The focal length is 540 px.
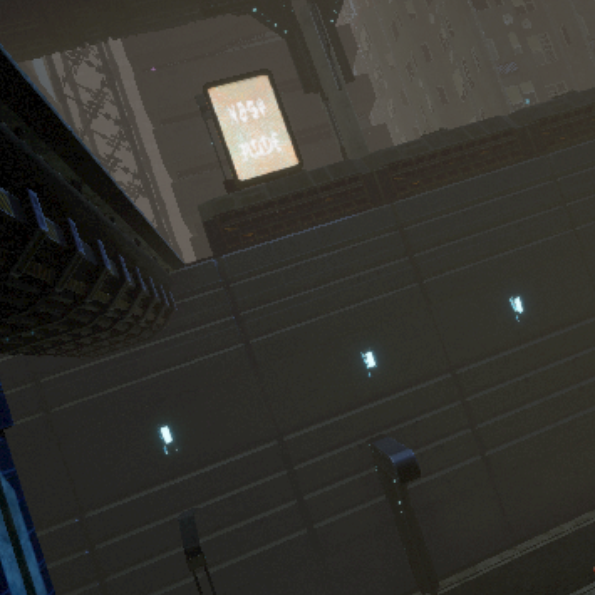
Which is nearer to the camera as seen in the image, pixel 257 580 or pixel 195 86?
pixel 257 580

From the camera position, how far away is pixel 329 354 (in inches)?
678

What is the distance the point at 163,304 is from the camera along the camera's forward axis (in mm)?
14829

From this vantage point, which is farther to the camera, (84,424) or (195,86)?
(195,86)

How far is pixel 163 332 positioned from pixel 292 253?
464 centimetres

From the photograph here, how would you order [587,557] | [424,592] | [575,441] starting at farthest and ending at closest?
[575,441] > [424,592] > [587,557]

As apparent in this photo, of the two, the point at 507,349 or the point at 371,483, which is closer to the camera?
the point at 371,483

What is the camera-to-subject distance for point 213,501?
16.3 m

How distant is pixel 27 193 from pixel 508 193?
15685 millimetres

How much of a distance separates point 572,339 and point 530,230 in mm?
4018

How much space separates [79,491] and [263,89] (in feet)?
75.4

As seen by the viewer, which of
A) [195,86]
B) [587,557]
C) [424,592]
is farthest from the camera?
[195,86]

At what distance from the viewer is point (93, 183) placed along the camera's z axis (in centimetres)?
960

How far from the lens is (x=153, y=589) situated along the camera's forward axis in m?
16.0

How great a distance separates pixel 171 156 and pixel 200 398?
52.5 ft

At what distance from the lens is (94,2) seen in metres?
21.3

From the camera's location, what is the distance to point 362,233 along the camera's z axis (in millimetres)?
17531

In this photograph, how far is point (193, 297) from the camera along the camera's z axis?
1708cm

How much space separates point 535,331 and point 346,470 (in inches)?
313

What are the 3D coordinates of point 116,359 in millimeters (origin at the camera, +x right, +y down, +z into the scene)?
(-5274, 1863, 16720)

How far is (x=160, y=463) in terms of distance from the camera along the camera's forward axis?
54.4ft

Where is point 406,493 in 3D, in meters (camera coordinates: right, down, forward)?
(3.35, 5.92, 15.82)

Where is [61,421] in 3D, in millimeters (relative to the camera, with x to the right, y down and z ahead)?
(-6728, 3614, 16436)
